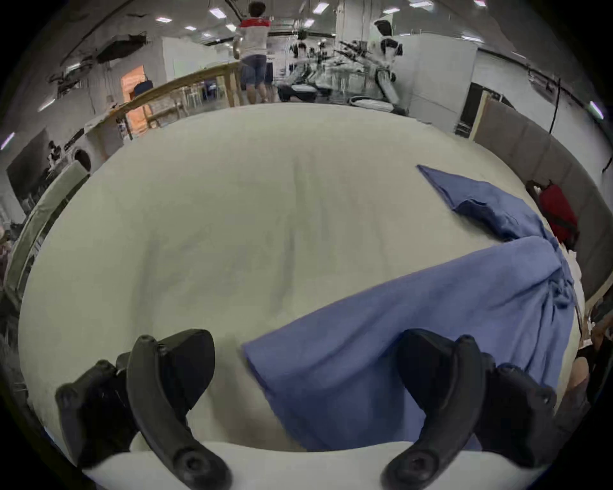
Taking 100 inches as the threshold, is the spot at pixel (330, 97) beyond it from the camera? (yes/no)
yes
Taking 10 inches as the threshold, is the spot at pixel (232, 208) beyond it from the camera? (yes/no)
no
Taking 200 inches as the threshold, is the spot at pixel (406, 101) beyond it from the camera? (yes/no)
no
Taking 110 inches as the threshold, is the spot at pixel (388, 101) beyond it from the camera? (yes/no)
no
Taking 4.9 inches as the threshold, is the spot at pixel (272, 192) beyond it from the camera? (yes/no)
yes
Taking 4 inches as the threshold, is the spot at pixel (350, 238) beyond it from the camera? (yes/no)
yes
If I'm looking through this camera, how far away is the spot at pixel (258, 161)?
approx. 9.2 inches
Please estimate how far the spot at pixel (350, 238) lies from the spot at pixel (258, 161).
approx. 7.0 inches
